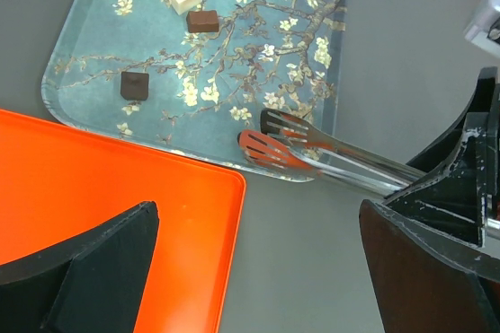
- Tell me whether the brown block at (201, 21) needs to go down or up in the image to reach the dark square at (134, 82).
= down
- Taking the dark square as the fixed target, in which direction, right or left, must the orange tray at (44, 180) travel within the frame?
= right
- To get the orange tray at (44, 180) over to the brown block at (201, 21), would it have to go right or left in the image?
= right
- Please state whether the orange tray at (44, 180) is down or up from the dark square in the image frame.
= down
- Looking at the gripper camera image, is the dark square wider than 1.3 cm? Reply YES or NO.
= YES.
